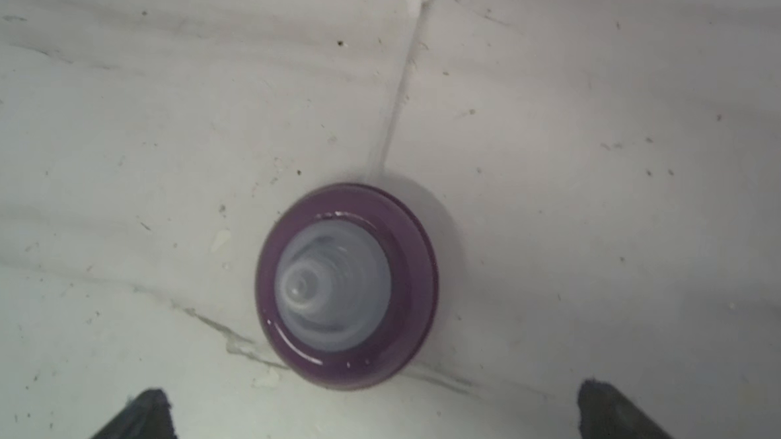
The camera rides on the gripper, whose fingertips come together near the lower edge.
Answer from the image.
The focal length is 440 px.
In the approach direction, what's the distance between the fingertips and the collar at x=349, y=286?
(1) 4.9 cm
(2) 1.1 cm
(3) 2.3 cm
1

